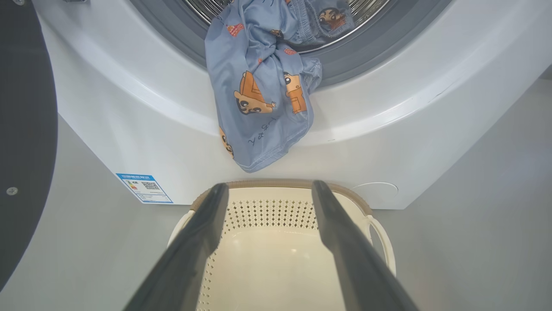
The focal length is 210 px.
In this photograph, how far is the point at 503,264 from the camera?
0.345 m

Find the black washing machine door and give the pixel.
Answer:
(26,129)

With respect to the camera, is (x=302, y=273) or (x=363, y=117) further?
(x=302, y=273)

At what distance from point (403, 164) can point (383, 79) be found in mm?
131

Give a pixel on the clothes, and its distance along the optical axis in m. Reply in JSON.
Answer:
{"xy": [262, 87], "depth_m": 0.229}

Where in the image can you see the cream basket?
[380, 233]

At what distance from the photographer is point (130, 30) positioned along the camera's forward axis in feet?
0.664

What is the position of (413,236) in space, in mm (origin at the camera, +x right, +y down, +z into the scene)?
(258, 158, 386)

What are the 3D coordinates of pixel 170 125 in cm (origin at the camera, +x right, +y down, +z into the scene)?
(-14.3, -3.5, 28.2)

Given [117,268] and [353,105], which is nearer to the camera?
[353,105]

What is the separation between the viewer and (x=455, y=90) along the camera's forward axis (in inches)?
8.15

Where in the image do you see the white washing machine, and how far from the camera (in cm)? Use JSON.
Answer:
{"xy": [409, 121], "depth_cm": 23.9}

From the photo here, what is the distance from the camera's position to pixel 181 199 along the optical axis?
429mm

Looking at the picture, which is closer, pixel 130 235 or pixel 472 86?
pixel 472 86

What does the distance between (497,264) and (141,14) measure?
0.635 m

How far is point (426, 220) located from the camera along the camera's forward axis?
400mm

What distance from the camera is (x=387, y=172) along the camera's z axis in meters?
0.298

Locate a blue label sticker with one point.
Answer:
[144, 188]

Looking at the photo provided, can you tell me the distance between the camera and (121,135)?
12.23 inches

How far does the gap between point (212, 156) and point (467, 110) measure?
321mm

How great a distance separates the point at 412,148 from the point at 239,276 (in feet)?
1.074

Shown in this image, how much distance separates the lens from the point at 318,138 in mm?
277
